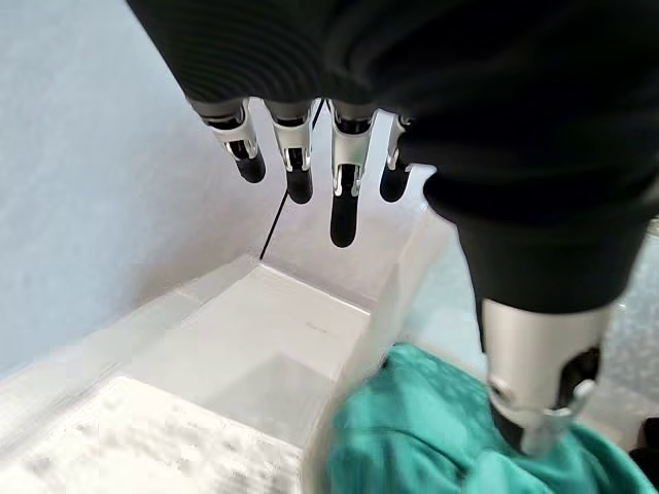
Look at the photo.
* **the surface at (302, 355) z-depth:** 34 centimetres
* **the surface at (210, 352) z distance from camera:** 29 centimetres
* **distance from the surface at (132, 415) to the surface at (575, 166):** 24 centimetres
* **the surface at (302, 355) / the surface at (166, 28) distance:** 31 centimetres
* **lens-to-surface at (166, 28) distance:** 6 centimetres
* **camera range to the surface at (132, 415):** 20 centimetres
